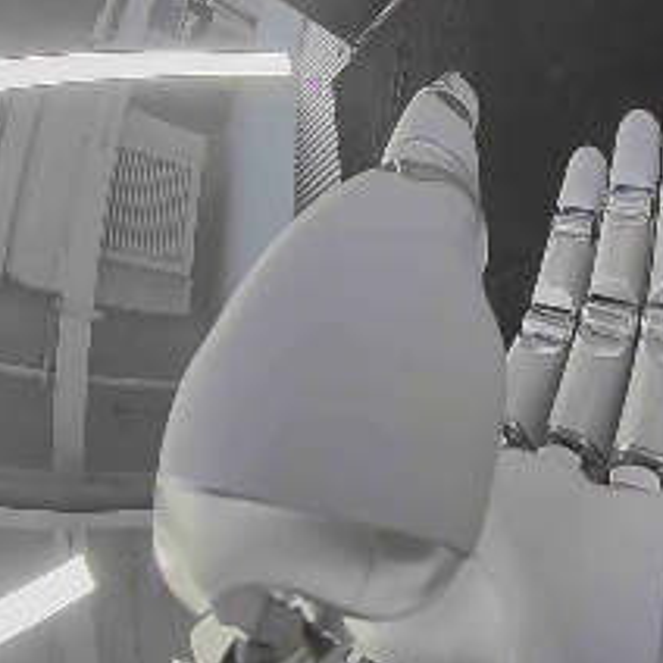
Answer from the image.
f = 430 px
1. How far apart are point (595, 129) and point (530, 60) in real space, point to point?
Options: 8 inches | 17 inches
8 inches
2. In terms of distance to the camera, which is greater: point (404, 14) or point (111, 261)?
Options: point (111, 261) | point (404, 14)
point (111, 261)
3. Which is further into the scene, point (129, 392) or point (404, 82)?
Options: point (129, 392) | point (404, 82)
point (129, 392)
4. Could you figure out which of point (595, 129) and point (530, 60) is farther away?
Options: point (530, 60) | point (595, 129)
point (530, 60)
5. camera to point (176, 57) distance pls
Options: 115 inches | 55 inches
55 inches
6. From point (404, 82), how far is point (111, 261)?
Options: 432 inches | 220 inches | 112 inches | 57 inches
57 inches
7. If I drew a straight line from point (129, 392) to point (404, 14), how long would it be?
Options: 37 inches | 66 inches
66 inches
